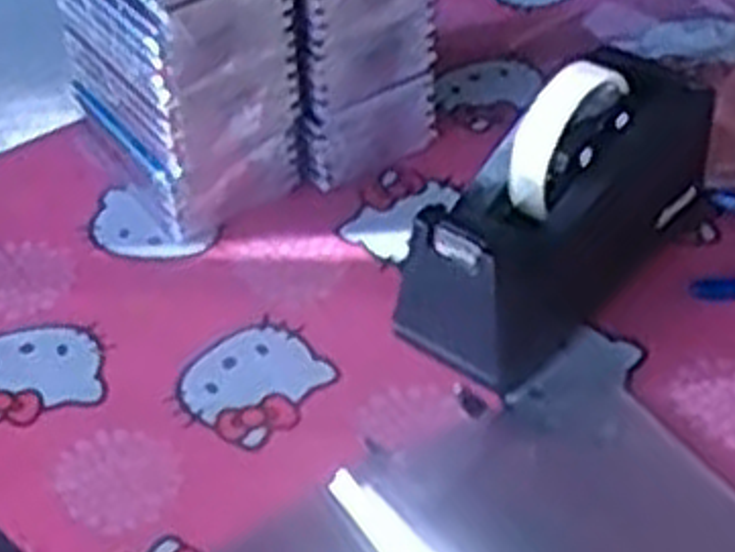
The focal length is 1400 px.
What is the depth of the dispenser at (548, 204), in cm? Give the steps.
Endpoints: (682, 71), (426, 354)
Real span ≈ 20.7 cm
Span in pixels = √((682 - 426)² + (354 - 71)²) = 382 px
Depth = focal length × real span / span in pixels = 1400 × 20.7 / 382 = 75.9 cm
